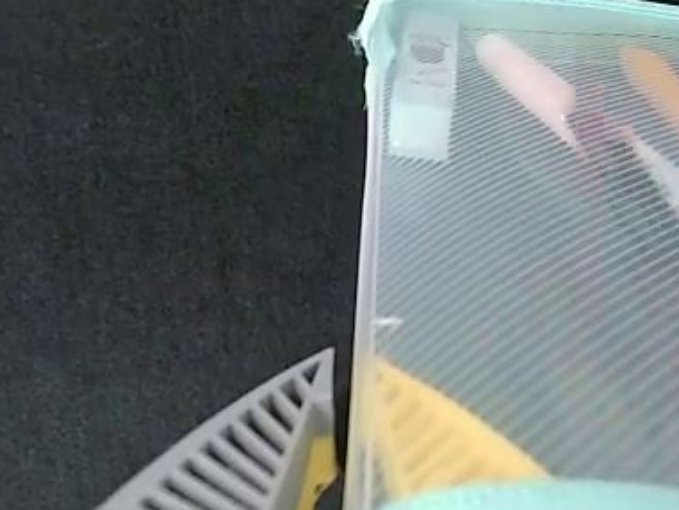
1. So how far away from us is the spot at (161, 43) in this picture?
The spot at (161, 43) is at a depth of 24.2 cm.
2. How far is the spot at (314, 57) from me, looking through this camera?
The estimated depth of the spot at (314, 57) from the camera is 23.8 cm.
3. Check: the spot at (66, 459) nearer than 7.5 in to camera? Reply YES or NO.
NO
